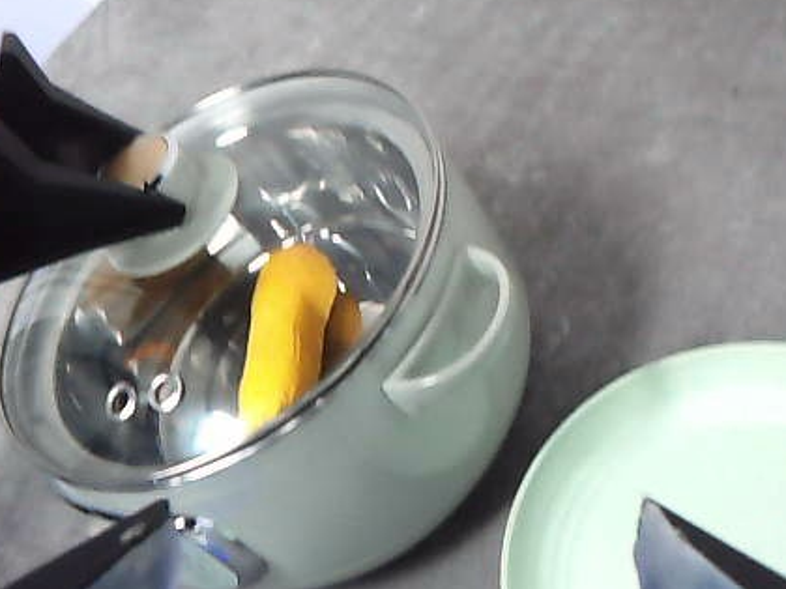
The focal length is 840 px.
What's the remaining forward stroke to the corn at (285,339)? (in cm)
Answer:
approx. 28.4 centimeters
Compute the lateral displacement of the corn at (285,339) from the center of the fingertips. (in cm)
Answer:
6.1 centimeters to the left
